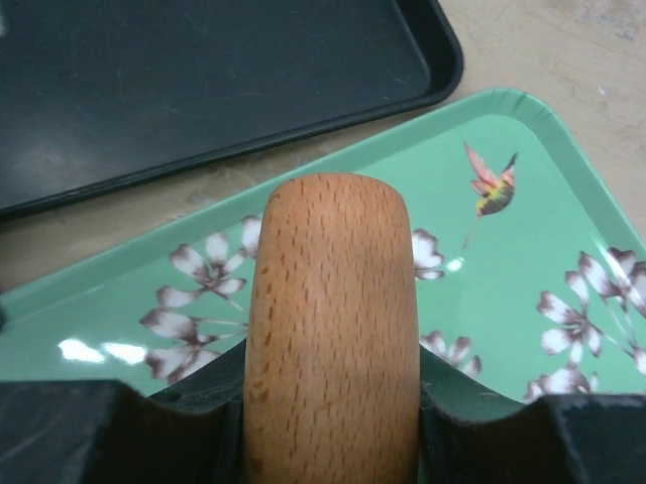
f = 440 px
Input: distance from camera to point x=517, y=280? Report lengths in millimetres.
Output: The camera is 276 millimetres from point x=517, y=280.
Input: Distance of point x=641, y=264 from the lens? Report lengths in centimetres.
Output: Somewhere near 28.3 centimetres.
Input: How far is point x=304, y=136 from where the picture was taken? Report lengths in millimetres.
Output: Close to 270 millimetres.
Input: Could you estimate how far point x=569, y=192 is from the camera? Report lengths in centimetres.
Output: The depth is 30.0 centimetres.
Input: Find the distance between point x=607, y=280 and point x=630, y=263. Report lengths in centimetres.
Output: Around 2.0 centimetres.
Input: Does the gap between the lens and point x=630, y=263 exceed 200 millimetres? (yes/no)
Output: Yes.
